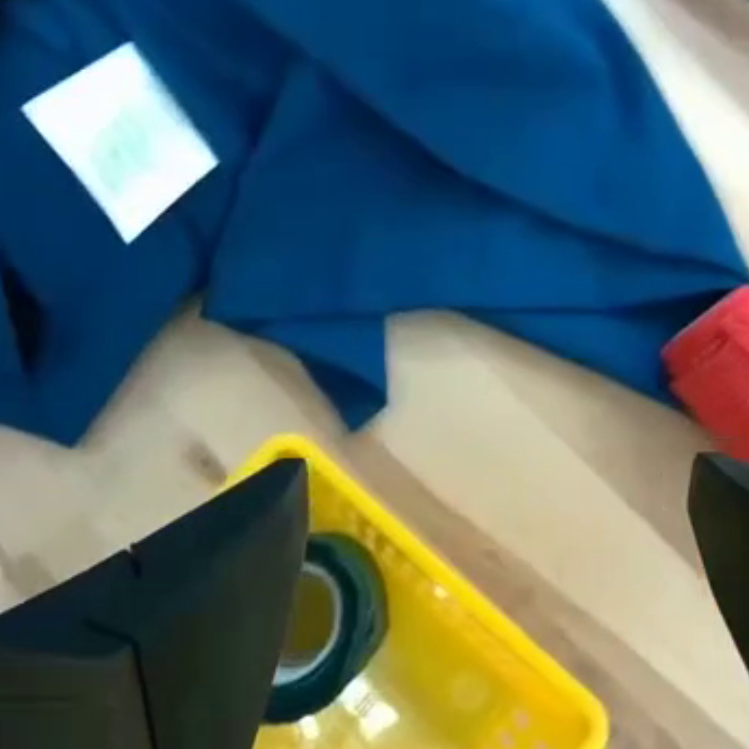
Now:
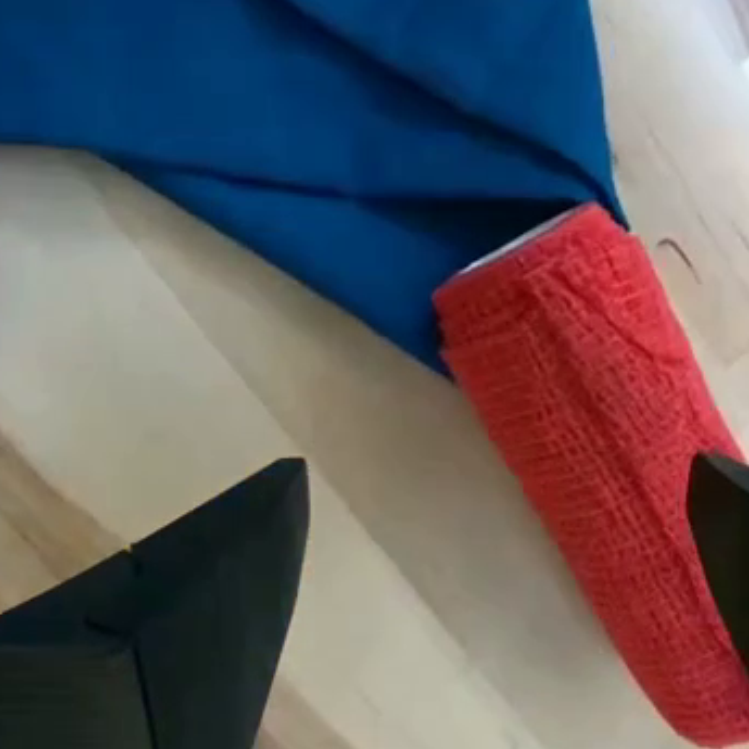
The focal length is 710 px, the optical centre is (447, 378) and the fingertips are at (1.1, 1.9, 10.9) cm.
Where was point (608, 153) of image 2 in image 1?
[744, 257]
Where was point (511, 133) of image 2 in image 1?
[682, 258]
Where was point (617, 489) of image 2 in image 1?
out of view
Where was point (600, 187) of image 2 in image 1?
[745, 277]
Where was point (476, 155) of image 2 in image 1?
[664, 274]
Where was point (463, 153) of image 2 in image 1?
[656, 274]
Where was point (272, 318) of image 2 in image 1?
[563, 391]
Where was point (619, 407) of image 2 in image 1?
out of view
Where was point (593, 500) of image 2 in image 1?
out of view
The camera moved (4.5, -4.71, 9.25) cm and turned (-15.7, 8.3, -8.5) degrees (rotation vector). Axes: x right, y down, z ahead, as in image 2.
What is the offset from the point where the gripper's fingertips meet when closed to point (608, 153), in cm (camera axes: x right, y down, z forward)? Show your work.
Match in image 1: (744, 257)
Lens distortion: small
With the camera's turn undone = (744, 257) rotated by (15.7, -8.3, 8.5) degrees = (677, 95)
Parallax in x = 677 - 608 = 69 px
Pixels from centre = 677 - 447 = 230 px
Depth = (focal length * move right - pixels from centre * move ahead) / parallax = (710 * 4.5 - 230 * 9.25) / 69 = (3195 - 2127.5) / 69 = 1067.5 / 69 = 15.5 cm
Right of the camera = (x - centre x) * depth / focal length = (608 - 447) * 15.5 / 710 = 3.5 cm
Down from the camera = (y - centre y) * depth / focal length = (153 - 378) * 15.5 / 710 = -4.9 cm
Offset = (right, down, depth) - fingertips = (3.5, -4.9, 15.5) - (1.1, 1.9, 10.9) = (2.4, -6.8, 4.6) cm
Between the fingers? no
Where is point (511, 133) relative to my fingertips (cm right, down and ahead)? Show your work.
Match in image 1: (682, 258)
Lens distortion: small
With the camera's turn undone = (682, 258) rotated by (15.7, -8.3, 8.5) degrees = (617, 84)
Parallax in x = 617 - 511 = 106 px
Pixels from centre = 617 - 447 = 170 px
Depth = (focal length * move right - pixels from centre * move ahead) / parallax = (710 * 4.5 - 170 * 9.25) / 106 = (3195 - 1572.5) / 106 = 1622.5 / 106 = 15.3 cm
Right of the camera = (x - centre x) * depth / focal length = (511 - 447) * 15.3 / 710 = 1.4 cm
Down from the camera = (y - centre y) * depth / focal length = (133 - 378) * 15.3 / 710 = -5.3 cm
Offset = (right, down, depth) - fingertips = (1.4, -5.3, 15.3) - (1.1, 1.9, 10.9) = (0.3, -7.2, 4.4) cm
Between the fingers? no
